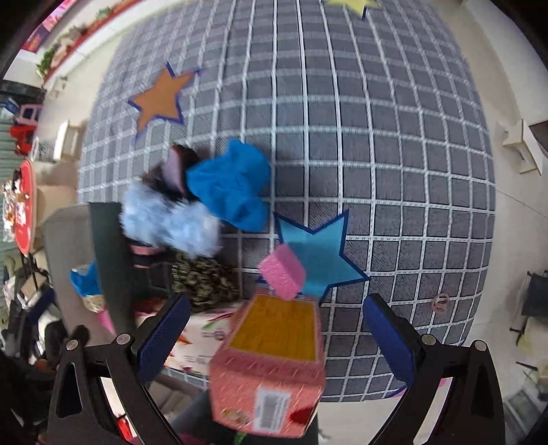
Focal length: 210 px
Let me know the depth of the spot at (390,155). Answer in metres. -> 0.218 metres
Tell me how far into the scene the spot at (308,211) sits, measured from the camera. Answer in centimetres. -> 24.2 centimetres
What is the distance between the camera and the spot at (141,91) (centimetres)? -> 25.3 centimetres
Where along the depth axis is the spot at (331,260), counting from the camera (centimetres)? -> 24.4 centimetres
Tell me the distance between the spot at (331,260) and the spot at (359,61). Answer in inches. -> 11.0 inches
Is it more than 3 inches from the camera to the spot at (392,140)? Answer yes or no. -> yes
